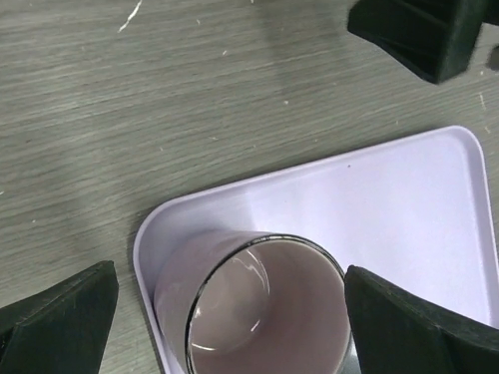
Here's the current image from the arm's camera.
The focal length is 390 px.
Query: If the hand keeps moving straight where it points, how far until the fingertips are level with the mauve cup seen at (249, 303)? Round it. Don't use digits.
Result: Four centimetres
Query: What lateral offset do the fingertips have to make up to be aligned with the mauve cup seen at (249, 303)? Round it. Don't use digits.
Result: Right one centimetre
